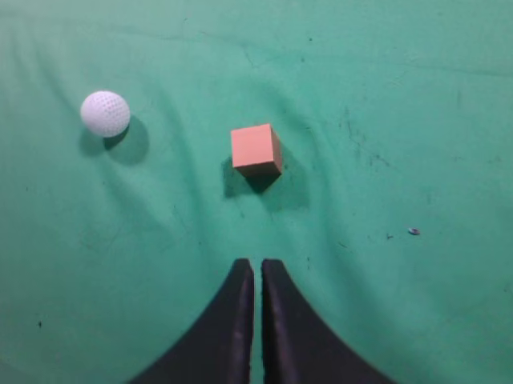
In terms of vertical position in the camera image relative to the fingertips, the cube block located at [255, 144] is further up.
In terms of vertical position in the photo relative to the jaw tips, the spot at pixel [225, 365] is further down.
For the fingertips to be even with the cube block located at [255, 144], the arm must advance 17 cm.
